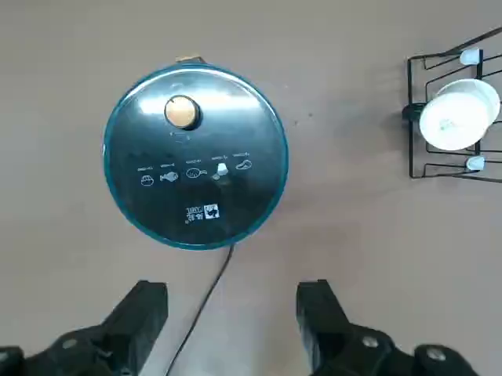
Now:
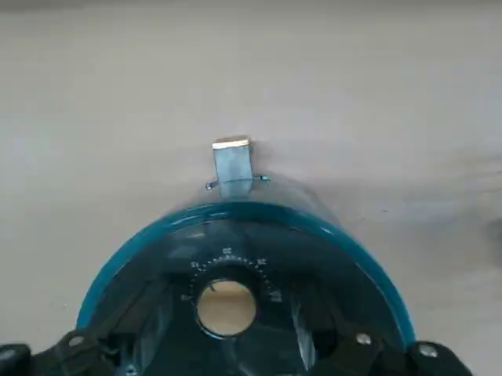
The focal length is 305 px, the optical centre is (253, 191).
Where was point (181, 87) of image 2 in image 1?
[154, 32]
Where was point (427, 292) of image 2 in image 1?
[347, 173]
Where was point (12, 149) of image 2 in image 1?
[30, 90]
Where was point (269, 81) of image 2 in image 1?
[219, 23]
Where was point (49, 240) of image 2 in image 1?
[66, 158]
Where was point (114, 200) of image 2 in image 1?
hidden
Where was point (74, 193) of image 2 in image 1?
[81, 120]
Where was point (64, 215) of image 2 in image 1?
[75, 138]
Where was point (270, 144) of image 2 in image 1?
hidden
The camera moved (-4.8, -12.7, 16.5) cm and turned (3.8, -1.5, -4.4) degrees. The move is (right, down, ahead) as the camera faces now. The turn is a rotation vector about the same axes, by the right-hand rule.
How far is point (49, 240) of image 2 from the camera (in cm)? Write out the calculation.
In image 1: (66, 158)
Lens distortion: small
Corrected for the turn = (66, 158) rotated by (-3.8, 1.5, 4.4) degrees = (80, 165)
Shift in y = 165 − 240 = -75 px
Pixels from centre = 165 − 191 = -26 px
Depth = (focal length × move down − pixels from centre × move ahead) ÷ shift = (305 × (-12.7) − (-26) × 16.5) ÷ (-75) = (-3873.5 − (-429)) ÷ (-75) = -3444.5 ÷ (-75) = 45.9 cm
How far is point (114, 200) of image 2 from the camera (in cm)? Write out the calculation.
In image 1: hidden, so can't triangulate
Depth ≈ 44.2 cm
